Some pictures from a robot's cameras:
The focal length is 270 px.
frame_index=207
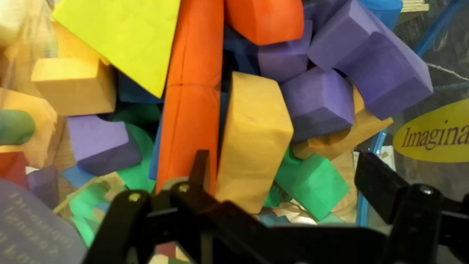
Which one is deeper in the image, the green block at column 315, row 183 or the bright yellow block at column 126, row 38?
green block
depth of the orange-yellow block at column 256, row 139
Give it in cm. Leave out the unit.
16.5
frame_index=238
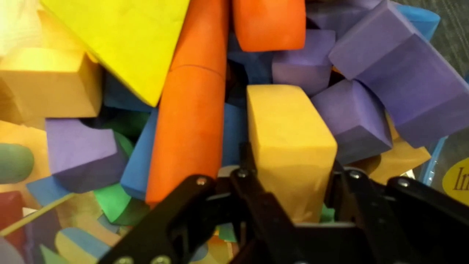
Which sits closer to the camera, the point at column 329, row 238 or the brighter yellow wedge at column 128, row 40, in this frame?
point at column 329, row 238
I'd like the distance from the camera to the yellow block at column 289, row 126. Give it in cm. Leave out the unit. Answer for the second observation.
14.1
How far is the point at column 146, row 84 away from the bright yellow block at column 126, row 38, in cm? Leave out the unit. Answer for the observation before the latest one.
2.9
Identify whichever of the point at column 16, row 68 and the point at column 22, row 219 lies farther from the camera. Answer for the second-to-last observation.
point at column 16, row 68
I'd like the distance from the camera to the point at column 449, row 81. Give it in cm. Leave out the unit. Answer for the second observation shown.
15.6
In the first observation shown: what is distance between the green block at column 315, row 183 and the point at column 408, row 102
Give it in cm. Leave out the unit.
8.5
